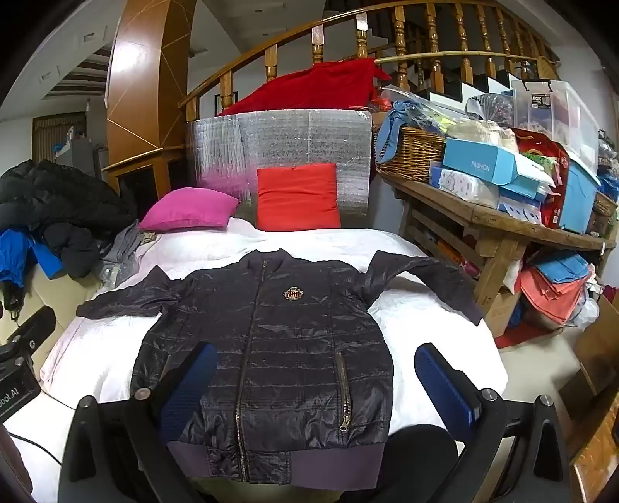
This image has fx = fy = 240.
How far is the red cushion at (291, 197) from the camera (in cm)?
120.3
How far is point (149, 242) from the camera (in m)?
0.807
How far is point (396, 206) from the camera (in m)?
1.329
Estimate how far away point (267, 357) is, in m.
0.416
